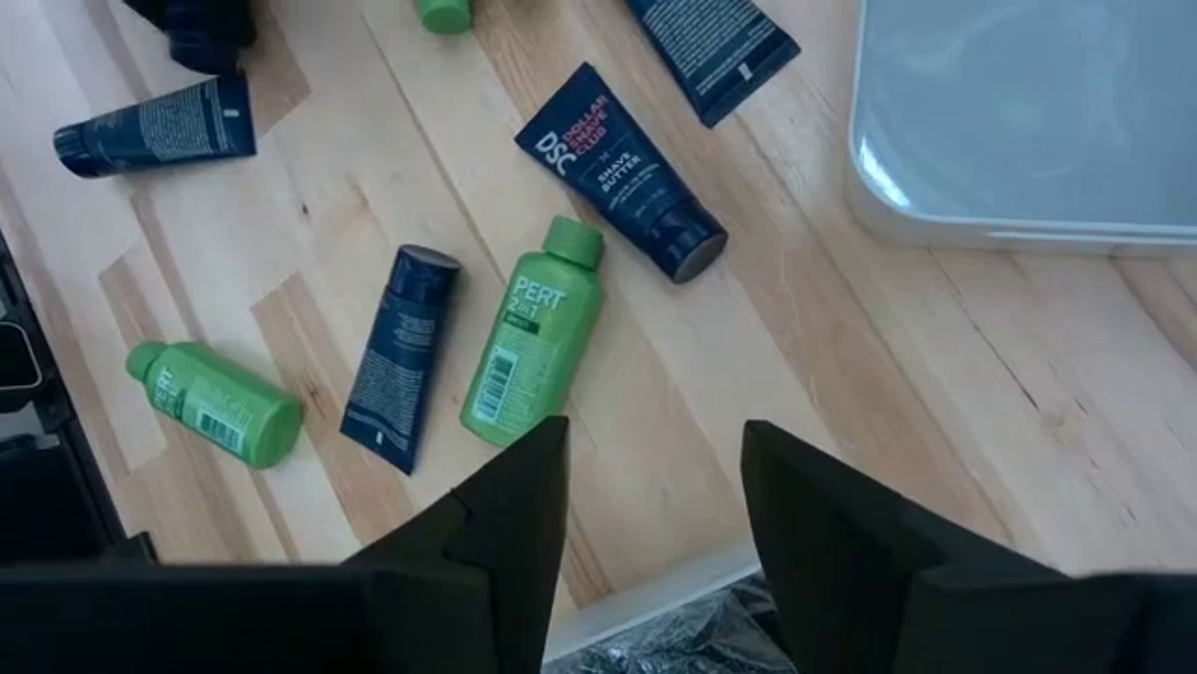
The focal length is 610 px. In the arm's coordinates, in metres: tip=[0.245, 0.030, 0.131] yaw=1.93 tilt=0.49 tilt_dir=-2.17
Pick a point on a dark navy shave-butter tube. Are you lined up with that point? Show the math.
Dark navy shave-butter tube: at (393, 386)
Where the gripper would land: (733, 401)
Error right in the image: about -0.150 m
Error up in the image: about 0.005 m
Image right, in the arm's axes = (cos(yaw), sin(yaw)) = (cos(1.93), sin(1.93)) = (-0.352, 0.936)
Image up, in the arm's axes = (-sin(yaw), cos(yaw)) = (-0.936, -0.352)
Move = error right * image right + error up * image up = -0.150 * (-0.352, 0.936) + 0.005 * (-0.936, -0.352) = (0.048, -0.142) m
Target = tip + move = (0.245, 0.030) + (0.048, -0.142) = (0.293, -0.112) m
Distance to move = sqrt(0.048^2 + (-0.142)^2) = 0.150 m
Lined up (within 0.02 m)? 0.150 >= 0.02, so no
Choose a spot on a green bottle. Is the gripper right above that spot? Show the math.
Green bottle: at (550, 307)
Where the gripper would land: (733, 401)
Error right in the image: about -0.070 m
Error up in the image: about 0.037 m
Image right, in the arm's axes = (cos(yaw), sin(yaw)) = (cos(1.93), sin(1.93)) = (-0.352, 0.936)
Image up, in the arm's axes = (-sin(yaw), cos(yaw)) = (-0.936, -0.352)
Move = error right * image right + error up * image up = -0.070 * (-0.352, 0.936) + 0.037 * (-0.936, -0.352) = (-0.010, -0.079) m
Target = tip + move = (0.245, 0.030) + (-0.010, -0.079) = (0.235, -0.049) m
Distance to move = sqrt((-0.010)^2 + (-0.079)^2) = 0.080 m
Lined up (within 0.02 m)? 0.080 >= 0.02, so no
